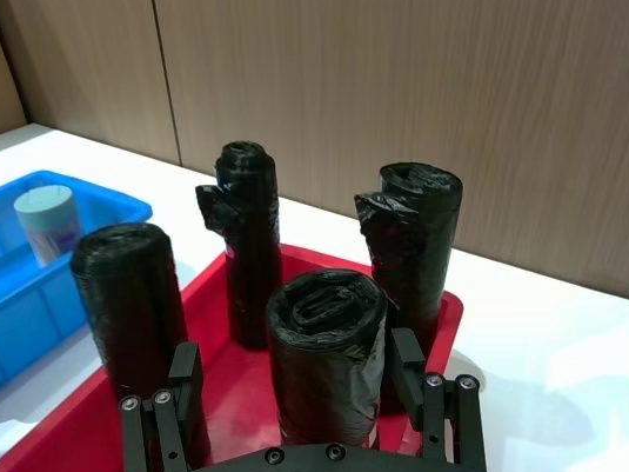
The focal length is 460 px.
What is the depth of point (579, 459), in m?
0.28
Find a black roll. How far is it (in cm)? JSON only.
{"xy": [325, 323], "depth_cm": 16.9}
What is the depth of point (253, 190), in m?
0.29
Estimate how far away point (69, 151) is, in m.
0.73
